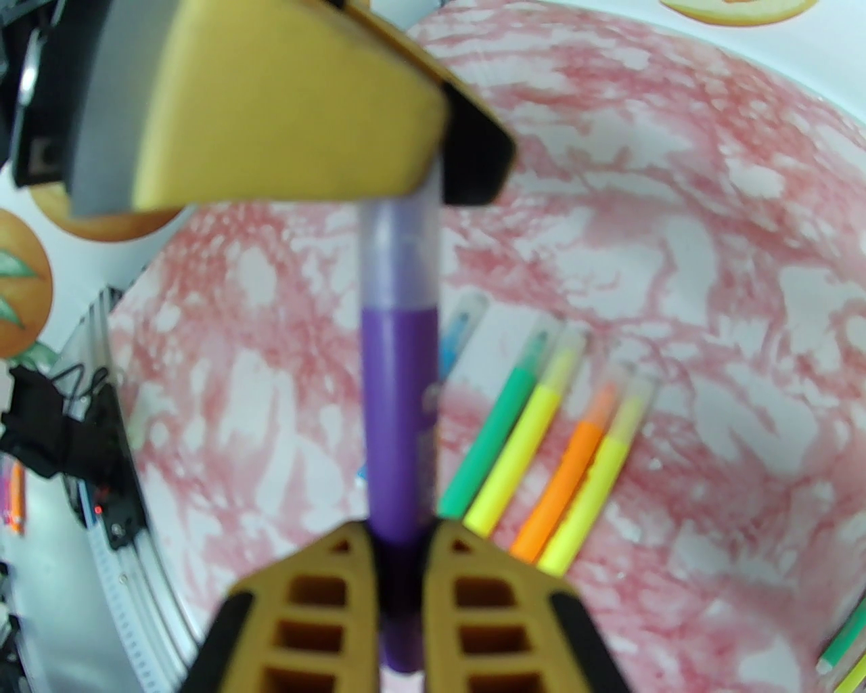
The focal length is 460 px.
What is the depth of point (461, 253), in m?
0.31
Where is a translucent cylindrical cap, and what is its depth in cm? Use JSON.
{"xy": [557, 376], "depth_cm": 23.4}
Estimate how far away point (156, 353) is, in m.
0.42
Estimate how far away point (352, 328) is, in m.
0.32
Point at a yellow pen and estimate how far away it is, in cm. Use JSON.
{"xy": [491, 501], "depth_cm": 21.4}
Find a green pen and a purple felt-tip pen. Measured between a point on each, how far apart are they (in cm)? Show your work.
Green pen: at (479, 460), depth ≈ 22.7 cm
Purple felt-tip pen: at (398, 229), depth ≈ 7.4 cm
Difference in the image plane ≈ 9.4 cm
Depth difference = 22.7 − 7.4 = 15.3 cm
Straight-line distance = √(difference in the image plane² + depth difference²) = √(9.4² + 15.3²) = 18.0 cm
